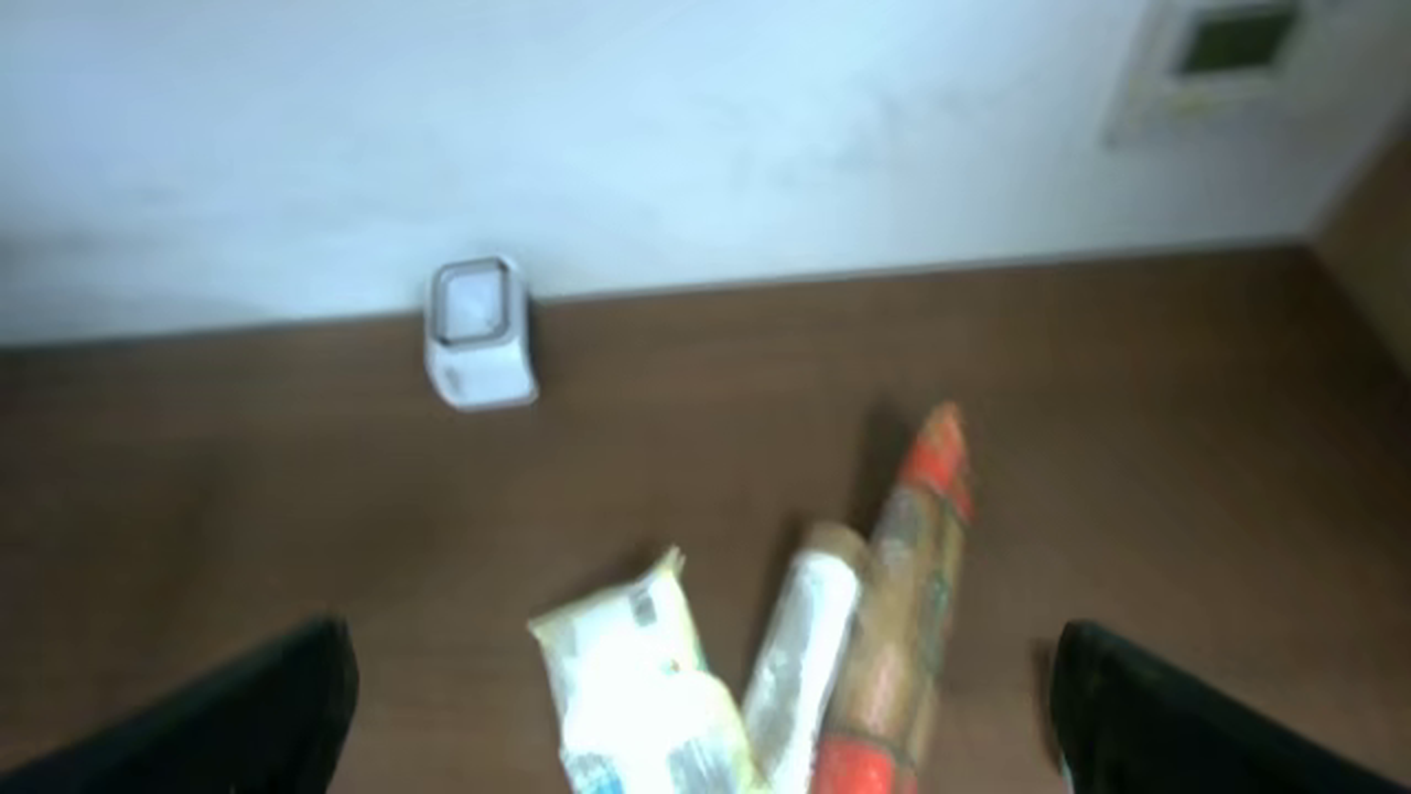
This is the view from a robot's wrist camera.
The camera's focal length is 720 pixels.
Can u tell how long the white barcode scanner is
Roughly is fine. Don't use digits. One hundred forty-four millimetres.
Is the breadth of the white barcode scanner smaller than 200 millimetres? Yes.
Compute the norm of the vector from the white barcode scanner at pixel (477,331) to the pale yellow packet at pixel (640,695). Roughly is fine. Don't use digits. Three hundred seventy-four millimetres.
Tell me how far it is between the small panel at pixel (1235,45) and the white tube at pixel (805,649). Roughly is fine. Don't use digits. Five hundred sixty-one millimetres.
